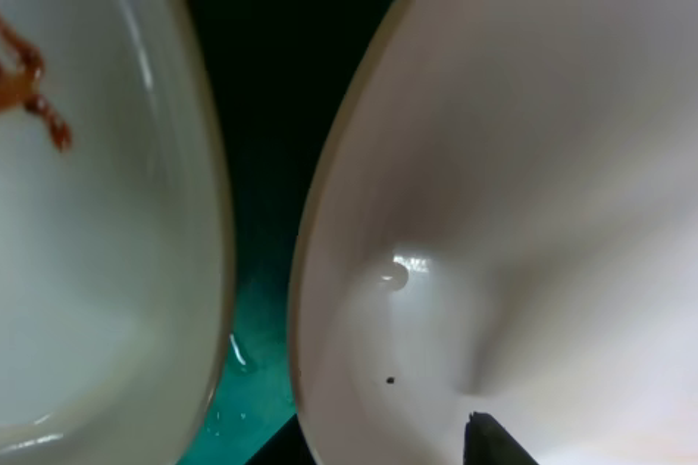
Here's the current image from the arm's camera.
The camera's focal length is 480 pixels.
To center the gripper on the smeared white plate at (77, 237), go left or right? Left.
